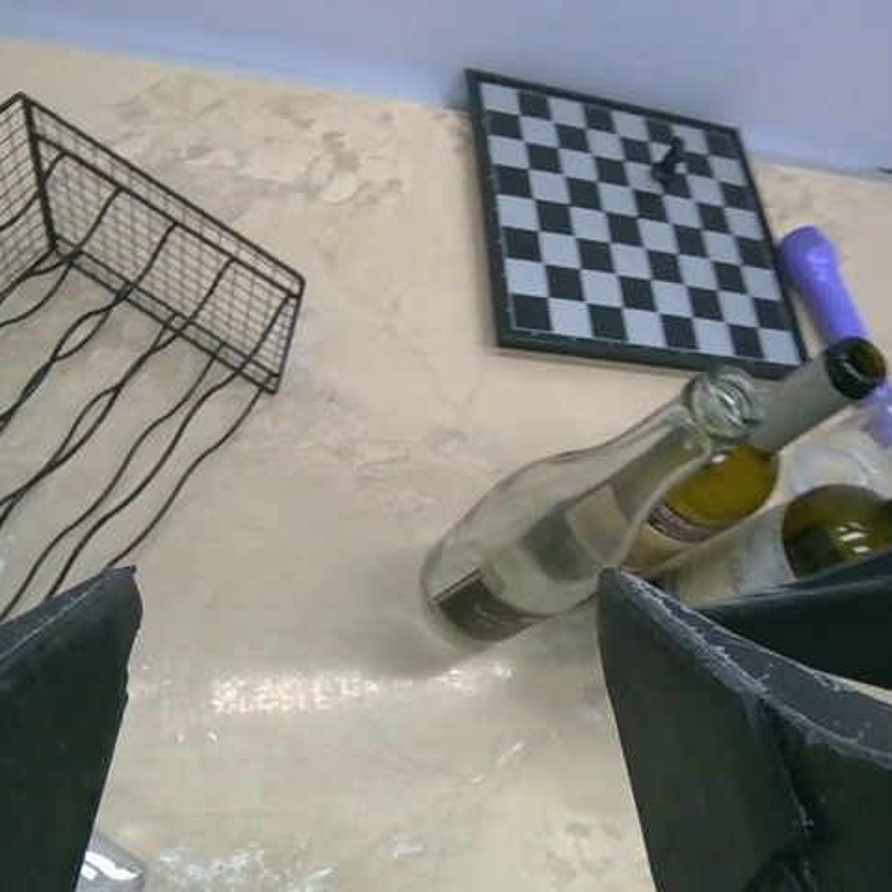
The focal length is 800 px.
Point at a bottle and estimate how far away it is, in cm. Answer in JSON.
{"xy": [515, 565], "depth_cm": 43.1}
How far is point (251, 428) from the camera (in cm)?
57.4
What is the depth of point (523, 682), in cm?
55.4
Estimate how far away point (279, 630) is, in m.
0.52
